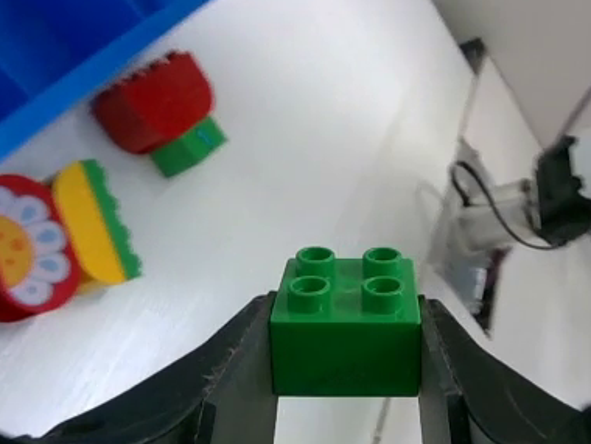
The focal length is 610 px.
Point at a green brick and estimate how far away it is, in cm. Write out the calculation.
Location: (346, 306)
Opposite edges: (269, 322), (420, 322)
Size in pixels = 420 - 269 = 151 px
Physical size ≈ 3.2 cm
Depth = focal length · physical size / size in pixels = 610 · 3.2 / 151 = 12.9 cm
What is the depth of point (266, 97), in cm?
46.7
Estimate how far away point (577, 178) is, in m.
0.562
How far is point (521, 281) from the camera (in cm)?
77.9
